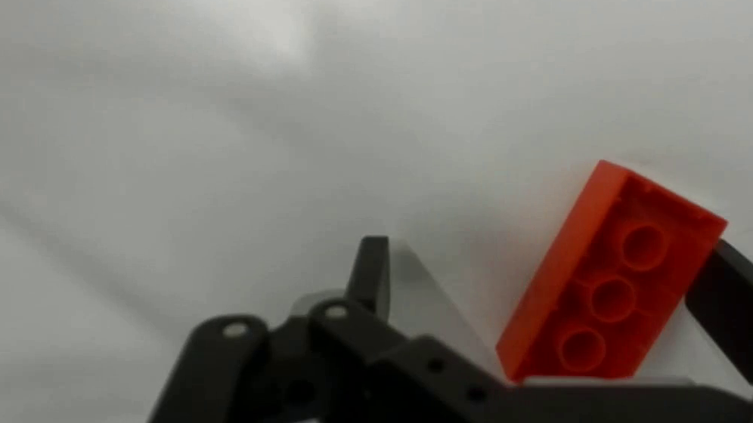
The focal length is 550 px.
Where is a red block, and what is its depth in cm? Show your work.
Position in the image: (611, 274)
Opposite edges: (544, 258), (664, 325)
Apparent span = sqrt((664 - 544)^2 + (325 - 258)^2) = 137 px
Physical span ≈ 3.7 cm
Distance from the camera = focal length * physical span / apparent span = 550 * 3.7 / 137 = 14.9 cm
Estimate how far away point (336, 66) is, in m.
0.15
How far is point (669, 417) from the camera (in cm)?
8.8
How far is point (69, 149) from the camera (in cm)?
15.1
